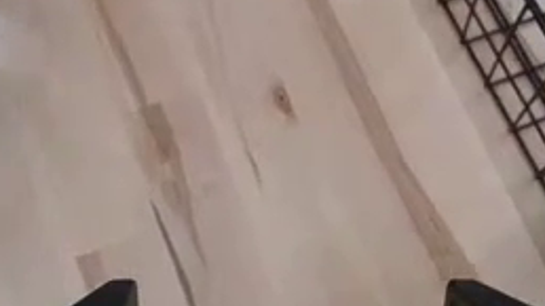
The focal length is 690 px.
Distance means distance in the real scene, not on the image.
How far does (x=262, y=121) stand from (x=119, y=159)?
0.08 metres

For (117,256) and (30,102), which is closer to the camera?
(117,256)

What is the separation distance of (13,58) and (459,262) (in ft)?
0.84

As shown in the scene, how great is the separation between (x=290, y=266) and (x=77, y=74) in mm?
152

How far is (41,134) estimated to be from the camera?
1.145 ft

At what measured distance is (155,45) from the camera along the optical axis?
374 millimetres

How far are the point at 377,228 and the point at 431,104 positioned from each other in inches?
3.10

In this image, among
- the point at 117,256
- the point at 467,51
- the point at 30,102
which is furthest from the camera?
the point at 467,51

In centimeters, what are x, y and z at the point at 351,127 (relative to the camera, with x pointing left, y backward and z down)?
(-4.2, -36.9, -1.3)

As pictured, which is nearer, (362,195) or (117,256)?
(117,256)

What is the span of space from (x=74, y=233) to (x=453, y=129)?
0.21 meters

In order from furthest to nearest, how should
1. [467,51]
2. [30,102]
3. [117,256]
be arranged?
[467,51], [30,102], [117,256]

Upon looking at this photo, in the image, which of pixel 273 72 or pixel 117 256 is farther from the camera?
pixel 273 72

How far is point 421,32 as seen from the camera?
1.295 ft

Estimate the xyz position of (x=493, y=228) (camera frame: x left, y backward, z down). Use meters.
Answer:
(-0.113, -0.356, 0.040)

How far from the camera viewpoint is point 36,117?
352mm

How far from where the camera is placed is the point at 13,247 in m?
0.33

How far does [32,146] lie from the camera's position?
1.136 ft

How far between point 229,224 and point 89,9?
14.4cm

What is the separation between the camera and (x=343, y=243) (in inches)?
13.59

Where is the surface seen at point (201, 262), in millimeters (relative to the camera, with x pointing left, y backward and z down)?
(35, -334, 54)

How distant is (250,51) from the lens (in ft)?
1.24

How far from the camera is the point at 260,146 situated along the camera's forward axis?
360 millimetres
